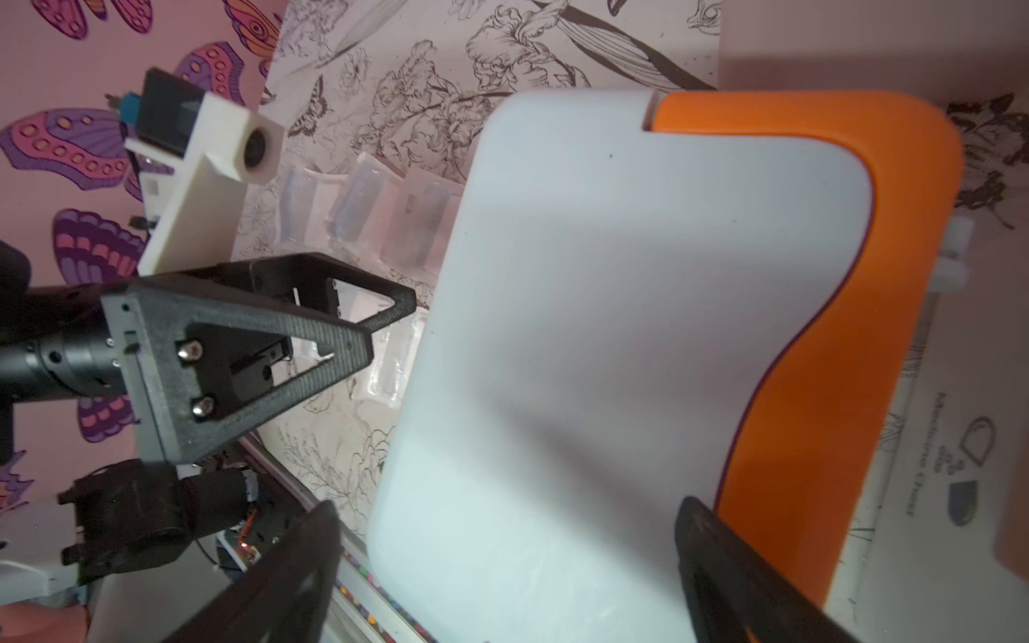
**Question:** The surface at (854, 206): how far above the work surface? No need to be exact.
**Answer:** 16 centimetres

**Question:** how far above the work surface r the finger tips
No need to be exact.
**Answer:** 19 centimetres

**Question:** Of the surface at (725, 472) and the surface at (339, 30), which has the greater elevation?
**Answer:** The surface at (725, 472)

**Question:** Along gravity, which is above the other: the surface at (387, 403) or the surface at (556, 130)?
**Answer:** The surface at (556, 130)

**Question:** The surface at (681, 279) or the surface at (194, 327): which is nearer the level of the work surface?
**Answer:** The surface at (681, 279)

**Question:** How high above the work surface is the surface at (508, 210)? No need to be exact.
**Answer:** 16 centimetres

